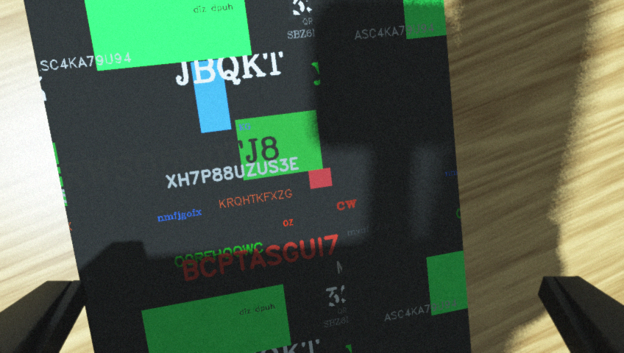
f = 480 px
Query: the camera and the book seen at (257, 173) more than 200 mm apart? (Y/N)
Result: N
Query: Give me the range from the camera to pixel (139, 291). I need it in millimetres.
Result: I'd say 141 mm.
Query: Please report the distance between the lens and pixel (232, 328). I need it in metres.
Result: Close to 0.148 m.
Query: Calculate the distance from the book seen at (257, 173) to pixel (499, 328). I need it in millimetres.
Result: I get 126 mm.
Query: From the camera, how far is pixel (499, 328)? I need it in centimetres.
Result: About 19.9 cm.
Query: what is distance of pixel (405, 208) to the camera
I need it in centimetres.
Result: Pixel (405, 208) sits about 15.4 cm away.
